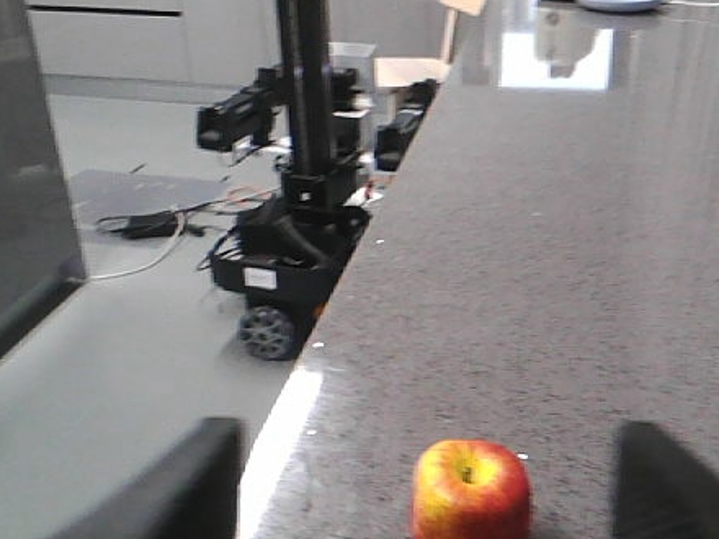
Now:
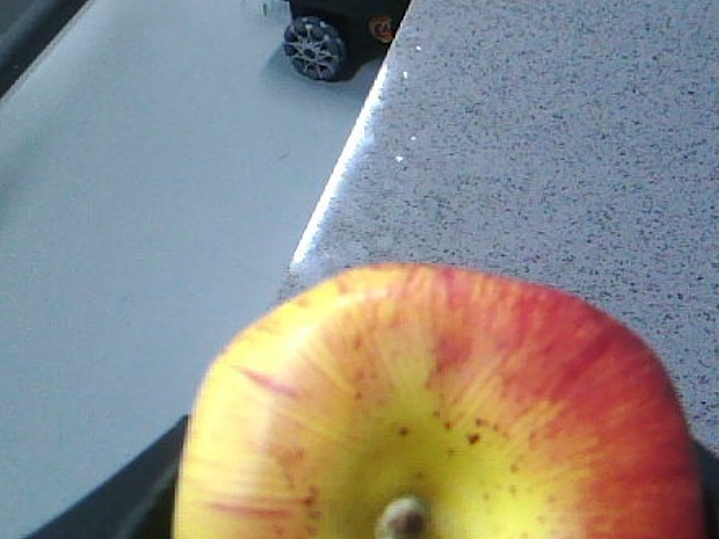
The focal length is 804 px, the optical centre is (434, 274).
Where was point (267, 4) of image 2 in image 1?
[222, 303]
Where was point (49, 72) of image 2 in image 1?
[16, 367]
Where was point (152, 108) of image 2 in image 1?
[113, 391]
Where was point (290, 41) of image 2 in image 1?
[244, 328]
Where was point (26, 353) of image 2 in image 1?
out of view
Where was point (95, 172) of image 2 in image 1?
[54, 448]
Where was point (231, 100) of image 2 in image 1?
[188, 380]
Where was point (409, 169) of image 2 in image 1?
[381, 303]
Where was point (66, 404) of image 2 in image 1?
out of view
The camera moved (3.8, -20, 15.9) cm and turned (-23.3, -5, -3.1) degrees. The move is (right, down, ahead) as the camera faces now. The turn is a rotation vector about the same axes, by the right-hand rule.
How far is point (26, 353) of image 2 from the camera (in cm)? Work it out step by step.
Same point in image 1: out of view, so can't triangulate
Depth by eye: about 147.0 cm
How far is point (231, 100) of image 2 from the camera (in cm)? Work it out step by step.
Same point in image 1: (188, 380)
Lens distortion: small
With the camera's turn undone = (188, 380) rotated by (23.3, 5, 3.1) degrees = (261, 36)
Shift in y = 36 - 100 = -64 px
Pixels from centre = 36 - 274 = -238 px
Depth = (focal length * move down - pixels from centre * move ahead) / shift = (804 * (-20) - (-238) * 15.9) / (-64) = (-16080 - (-3784.2)) / (-64) = -12295.8 / (-64) = 192.1 cm
